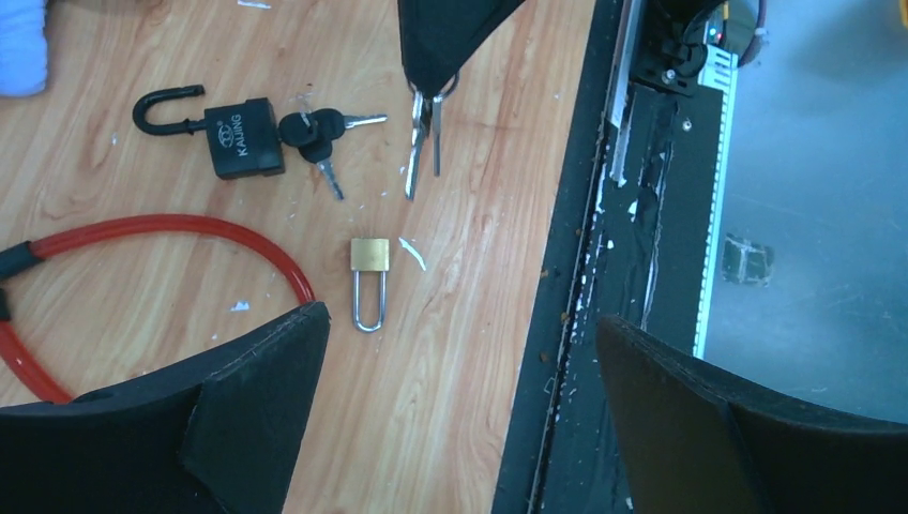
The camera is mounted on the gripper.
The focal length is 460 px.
How far is the small key near column 316, row 150 displaced sideways from the gripper fingers?
A) left by 12 centimetres B) right by 12 centimetres
A
How far is the black KAIJING padlock displaced sideways from the gripper fingers?
A) left by 17 centimetres B) right by 17 centimetres
A
The black KAIJING padlock: how far in front of the fingers, along the direction the hand points?
A) 12 centimetres B) 63 centimetres C) 21 centimetres D) 37 centimetres
C
From where this photo was taken, how far away is the small key near column 316, row 150?
A) 37 centimetres B) 71 centimetres
A
